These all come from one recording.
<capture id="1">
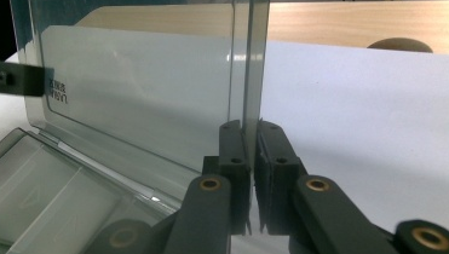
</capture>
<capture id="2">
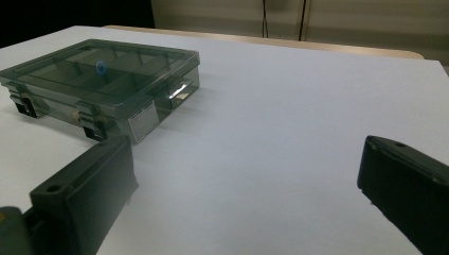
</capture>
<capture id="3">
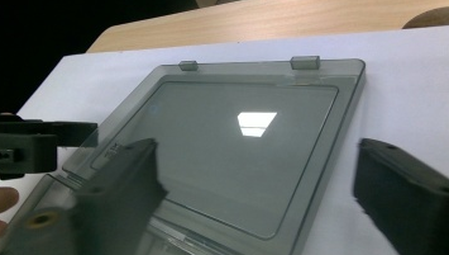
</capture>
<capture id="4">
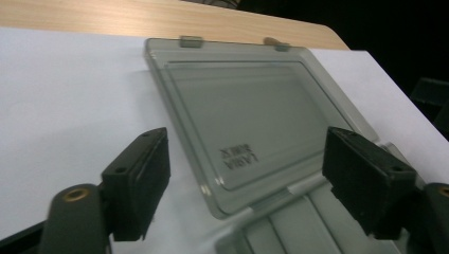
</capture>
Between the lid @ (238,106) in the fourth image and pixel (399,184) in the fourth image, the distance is 0.159m.
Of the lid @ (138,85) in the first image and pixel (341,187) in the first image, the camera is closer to pixel (341,187) in the first image.
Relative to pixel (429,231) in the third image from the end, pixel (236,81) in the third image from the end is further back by 0.248m.
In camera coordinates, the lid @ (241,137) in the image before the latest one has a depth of 0.190m.
